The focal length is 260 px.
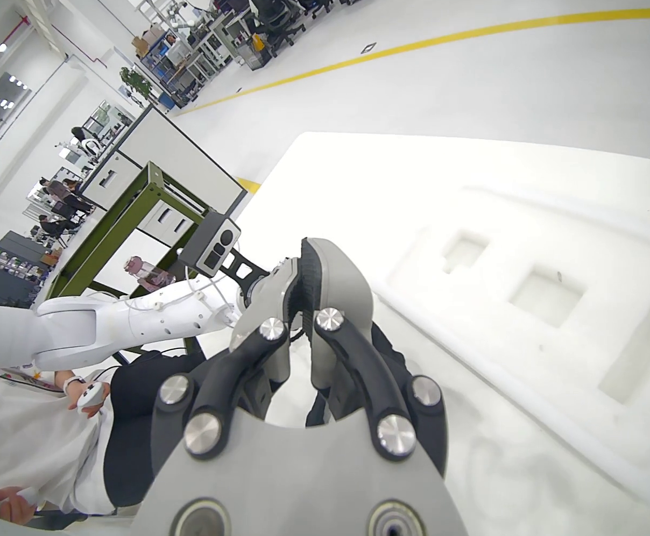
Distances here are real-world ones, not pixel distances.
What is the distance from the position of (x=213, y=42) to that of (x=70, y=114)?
11.423 ft

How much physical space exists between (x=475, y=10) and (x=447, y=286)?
2378 mm

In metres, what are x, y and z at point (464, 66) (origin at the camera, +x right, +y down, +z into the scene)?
(0.820, -1.185, 1.414)

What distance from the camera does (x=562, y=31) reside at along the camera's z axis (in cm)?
113.2

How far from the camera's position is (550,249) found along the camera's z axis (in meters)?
0.267

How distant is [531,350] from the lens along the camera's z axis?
0.243 meters

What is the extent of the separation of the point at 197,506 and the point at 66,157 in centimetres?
742.8

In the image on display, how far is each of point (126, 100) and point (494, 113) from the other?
290.54 inches

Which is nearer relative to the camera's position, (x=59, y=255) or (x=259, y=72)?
(x=259, y=72)

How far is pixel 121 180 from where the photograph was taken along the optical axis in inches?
61.25

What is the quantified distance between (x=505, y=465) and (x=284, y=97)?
335.1 cm

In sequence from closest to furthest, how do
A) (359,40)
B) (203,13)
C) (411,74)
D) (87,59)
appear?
(411,74) → (359,40) → (203,13) → (87,59)

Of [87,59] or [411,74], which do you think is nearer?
[411,74]

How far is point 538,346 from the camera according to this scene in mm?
242

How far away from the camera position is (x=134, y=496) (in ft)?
2.045

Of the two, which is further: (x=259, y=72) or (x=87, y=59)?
(x=87, y=59)

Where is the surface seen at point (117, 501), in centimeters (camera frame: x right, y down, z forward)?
(-53.8, 61.1, 59.9)

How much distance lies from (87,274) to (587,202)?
1.236 meters

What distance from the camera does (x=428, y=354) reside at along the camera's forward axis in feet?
1.052

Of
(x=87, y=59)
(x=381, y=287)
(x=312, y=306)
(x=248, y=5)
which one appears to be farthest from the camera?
(x=87, y=59)

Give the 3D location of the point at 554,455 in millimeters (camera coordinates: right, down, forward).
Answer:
(211, 172, 227)

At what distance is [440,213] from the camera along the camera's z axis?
34.6cm

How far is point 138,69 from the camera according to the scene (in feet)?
16.202
